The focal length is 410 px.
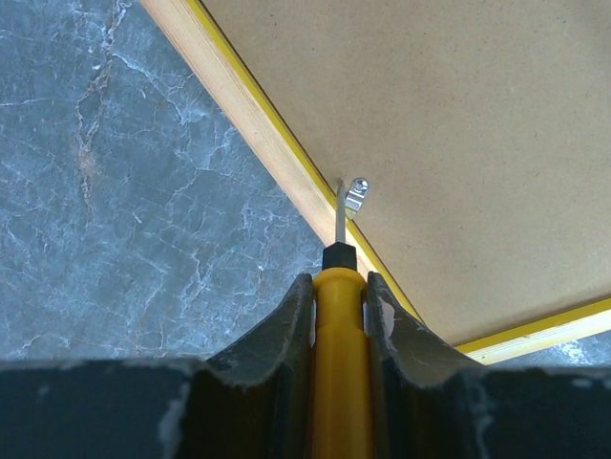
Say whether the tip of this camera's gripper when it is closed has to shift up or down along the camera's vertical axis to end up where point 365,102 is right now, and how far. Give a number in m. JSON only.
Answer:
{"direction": "up", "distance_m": 0.071}

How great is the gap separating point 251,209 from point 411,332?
143 mm

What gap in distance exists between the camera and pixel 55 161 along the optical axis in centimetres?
22.4

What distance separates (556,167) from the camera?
167 mm

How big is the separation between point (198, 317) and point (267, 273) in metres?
0.065

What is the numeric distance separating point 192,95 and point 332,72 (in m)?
0.067

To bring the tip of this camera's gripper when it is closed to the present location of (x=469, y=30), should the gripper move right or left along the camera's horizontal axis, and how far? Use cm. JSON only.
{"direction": "right", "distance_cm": 4.7}

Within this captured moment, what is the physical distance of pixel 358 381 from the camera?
9.9 cm

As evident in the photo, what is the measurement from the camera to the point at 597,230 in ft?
0.588

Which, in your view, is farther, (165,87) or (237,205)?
(237,205)

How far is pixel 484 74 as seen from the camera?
15.3cm

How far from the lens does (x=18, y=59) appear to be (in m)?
0.196

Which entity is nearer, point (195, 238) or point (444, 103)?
point (444, 103)

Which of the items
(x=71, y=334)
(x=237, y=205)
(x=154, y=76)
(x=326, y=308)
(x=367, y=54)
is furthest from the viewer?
(x=71, y=334)

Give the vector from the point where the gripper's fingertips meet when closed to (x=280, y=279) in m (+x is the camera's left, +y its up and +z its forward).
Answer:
(0.027, -0.010, 0.094)

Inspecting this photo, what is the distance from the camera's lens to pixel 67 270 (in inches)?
10.57

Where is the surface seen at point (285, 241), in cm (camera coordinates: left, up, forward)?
(1.0, -0.7, 22.7)

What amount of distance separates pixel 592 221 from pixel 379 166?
102mm

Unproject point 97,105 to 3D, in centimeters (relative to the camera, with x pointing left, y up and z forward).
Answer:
(9.6, 5.8, 20.2)

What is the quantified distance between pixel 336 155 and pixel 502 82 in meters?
0.074

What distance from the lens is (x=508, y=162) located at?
0.170m

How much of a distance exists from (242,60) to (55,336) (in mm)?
251

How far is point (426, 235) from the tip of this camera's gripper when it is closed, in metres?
0.070

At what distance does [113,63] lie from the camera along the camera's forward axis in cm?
18.9

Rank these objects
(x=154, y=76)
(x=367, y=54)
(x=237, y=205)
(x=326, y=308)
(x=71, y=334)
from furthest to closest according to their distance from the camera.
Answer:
(x=71, y=334) > (x=237, y=205) > (x=154, y=76) > (x=367, y=54) > (x=326, y=308)

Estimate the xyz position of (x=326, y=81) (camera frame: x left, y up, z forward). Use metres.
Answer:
(-0.009, 0.060, 0.167)

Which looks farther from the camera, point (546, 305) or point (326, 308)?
point (546, 305)
